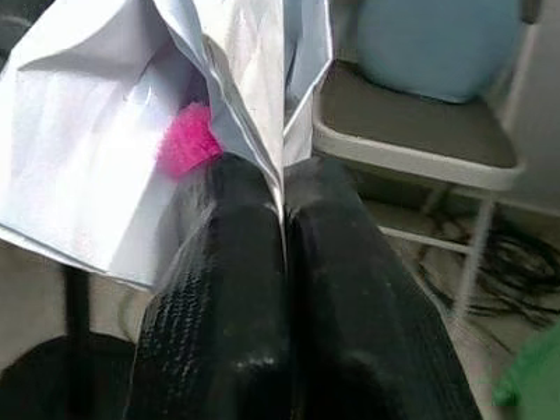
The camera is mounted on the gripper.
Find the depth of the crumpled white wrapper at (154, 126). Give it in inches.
4.2 inches
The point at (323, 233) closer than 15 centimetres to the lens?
Yes
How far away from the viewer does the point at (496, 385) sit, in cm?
105.9 centimetres
